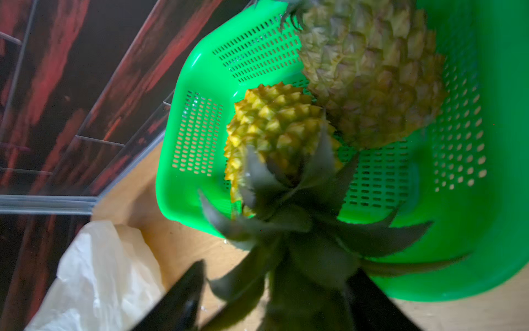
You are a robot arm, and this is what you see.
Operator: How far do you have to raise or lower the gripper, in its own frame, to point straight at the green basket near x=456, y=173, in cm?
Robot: Up by 2.3 centimetres
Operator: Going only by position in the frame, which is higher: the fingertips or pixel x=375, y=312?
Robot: The fingertips
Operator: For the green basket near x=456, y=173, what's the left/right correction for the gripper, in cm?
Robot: Right by 13.0 centimetres
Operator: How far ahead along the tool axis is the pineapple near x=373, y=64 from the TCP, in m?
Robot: 0.085 metres
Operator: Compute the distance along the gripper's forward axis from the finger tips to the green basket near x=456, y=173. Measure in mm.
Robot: 55 millimetres
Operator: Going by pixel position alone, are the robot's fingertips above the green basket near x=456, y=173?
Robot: No
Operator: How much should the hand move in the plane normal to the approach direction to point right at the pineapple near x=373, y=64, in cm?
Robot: Right by 6.9 centimetres, up by 8.8 centimetres
